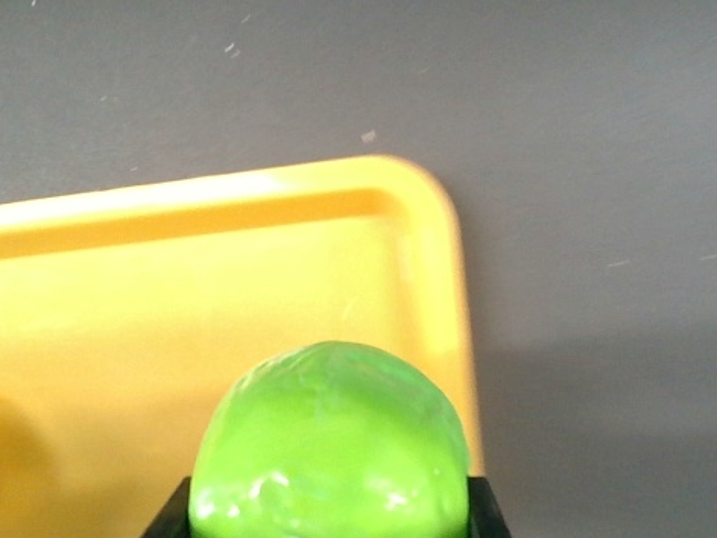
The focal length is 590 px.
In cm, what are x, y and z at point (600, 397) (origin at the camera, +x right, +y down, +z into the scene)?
(11.6, 6.2, 27.8)

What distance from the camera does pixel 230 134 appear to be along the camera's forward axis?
29.0cm

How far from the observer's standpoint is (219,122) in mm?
290

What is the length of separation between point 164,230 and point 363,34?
0.13 meters

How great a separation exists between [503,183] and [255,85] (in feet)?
0.42

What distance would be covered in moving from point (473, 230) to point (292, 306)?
94 mm

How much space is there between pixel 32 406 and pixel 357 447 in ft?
0.81

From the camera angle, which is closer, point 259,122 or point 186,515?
point 186,515

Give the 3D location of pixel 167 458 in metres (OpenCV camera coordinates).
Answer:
(-0.097, 0.097, 0.295)

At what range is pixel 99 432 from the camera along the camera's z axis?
29.7 cm

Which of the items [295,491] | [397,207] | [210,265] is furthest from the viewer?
[210,265]

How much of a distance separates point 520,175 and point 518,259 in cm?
3.9

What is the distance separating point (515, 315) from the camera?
280 millimetres

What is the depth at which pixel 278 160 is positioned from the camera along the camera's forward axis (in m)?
0.29

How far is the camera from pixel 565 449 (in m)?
0.28

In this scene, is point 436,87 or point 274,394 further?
point 436,87

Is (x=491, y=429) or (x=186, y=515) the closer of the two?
(x=186, y=515)

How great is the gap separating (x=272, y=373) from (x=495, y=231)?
168mm

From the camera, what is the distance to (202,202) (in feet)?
0.86

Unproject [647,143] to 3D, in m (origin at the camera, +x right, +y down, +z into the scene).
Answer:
(0.134, -0.058, 0.274)

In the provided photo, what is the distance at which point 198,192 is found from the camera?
0.863 ft

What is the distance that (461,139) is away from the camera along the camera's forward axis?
0.923 ft

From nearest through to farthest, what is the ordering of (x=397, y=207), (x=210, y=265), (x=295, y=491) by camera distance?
(x=295, y=491) < (x=397, y=207) < (x=210, y=265)
